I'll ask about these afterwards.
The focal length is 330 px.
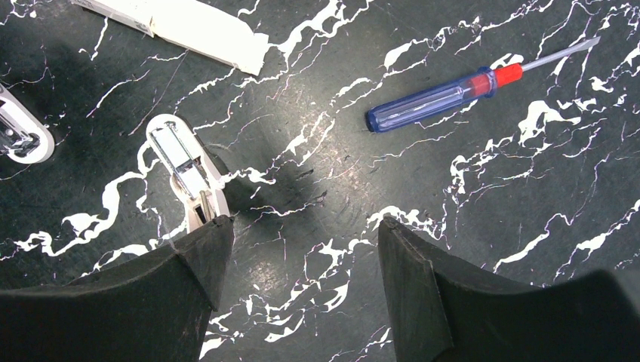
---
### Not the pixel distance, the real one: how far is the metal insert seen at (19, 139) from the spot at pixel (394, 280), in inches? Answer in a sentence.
It's about 10.2 inches.

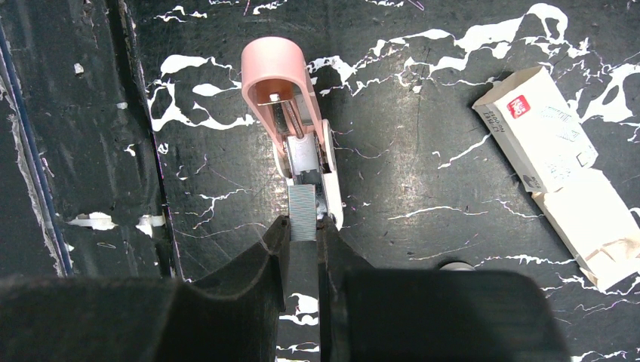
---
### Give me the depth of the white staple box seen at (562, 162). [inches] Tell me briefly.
About 5.9 inches.

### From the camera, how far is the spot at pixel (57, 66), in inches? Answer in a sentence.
That's 7.1 inches.

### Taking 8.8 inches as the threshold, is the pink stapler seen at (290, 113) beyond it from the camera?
No.

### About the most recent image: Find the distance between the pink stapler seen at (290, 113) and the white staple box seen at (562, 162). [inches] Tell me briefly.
Best guess: 5.0 inches.

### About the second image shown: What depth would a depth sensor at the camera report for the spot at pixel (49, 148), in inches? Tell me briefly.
7.6 inches or so.

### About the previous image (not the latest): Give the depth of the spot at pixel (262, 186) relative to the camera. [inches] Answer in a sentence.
It's about 9.7 inches away.

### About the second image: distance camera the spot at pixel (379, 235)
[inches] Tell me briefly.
About 7.4 inches from the camera.

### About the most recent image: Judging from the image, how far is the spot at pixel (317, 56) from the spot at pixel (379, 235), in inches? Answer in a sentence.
That's roughly 4.1 inches.

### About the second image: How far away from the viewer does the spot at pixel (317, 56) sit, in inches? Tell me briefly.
About 6.5 inches.

